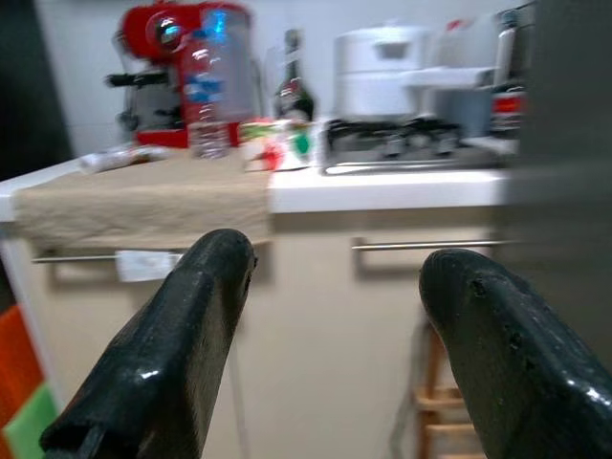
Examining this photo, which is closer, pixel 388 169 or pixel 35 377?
pixel 388 169

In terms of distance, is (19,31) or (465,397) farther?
(19,31)

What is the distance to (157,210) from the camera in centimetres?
48.0

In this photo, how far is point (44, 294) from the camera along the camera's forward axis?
21.47 inches

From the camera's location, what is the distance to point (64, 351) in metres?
0.578

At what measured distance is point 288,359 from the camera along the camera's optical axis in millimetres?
574

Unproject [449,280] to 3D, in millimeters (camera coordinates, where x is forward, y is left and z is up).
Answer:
(89, -33, -13)

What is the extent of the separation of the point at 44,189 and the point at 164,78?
0.406m

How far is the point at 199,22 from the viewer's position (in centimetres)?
72.4

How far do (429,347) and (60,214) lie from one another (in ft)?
1.751

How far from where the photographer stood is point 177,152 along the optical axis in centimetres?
75.2

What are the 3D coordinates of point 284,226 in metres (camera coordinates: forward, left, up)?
(0.502, 0.027, -0.003)

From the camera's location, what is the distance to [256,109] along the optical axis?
935 mm

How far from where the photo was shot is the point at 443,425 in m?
0.577

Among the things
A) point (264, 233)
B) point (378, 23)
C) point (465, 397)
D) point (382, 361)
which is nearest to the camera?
point (465, 397)

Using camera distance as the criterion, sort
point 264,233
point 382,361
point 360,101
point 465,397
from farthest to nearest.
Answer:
point 360,101
point 382,361
point 264,233
point 465,397

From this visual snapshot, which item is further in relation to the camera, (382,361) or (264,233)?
(382,361)

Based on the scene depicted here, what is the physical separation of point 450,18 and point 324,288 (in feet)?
2.458

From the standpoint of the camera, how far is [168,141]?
790 mm

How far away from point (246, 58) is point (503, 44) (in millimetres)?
530

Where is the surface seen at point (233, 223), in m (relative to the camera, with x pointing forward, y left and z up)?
(0.476, 0.089, 0.001)

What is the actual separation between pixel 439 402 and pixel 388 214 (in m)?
0.296

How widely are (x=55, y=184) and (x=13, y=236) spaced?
8.7 centimetres
